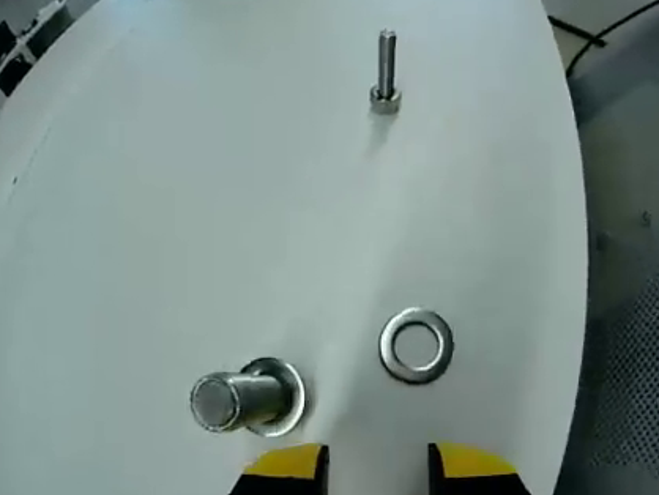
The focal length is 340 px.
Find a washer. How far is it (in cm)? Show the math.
Location: (416, 316)
Opposite edges: (416, 308), (416, 383)
Span in pixels = 383 - 308 = 75 px
Physical span ≈ 3.8 cm
Depth = focal length * physical span / span in pixels = 340 * 3.8 / 75 = 17.2 cm
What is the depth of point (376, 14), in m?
0.244
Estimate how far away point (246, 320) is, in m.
0.170
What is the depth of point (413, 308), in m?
0.170
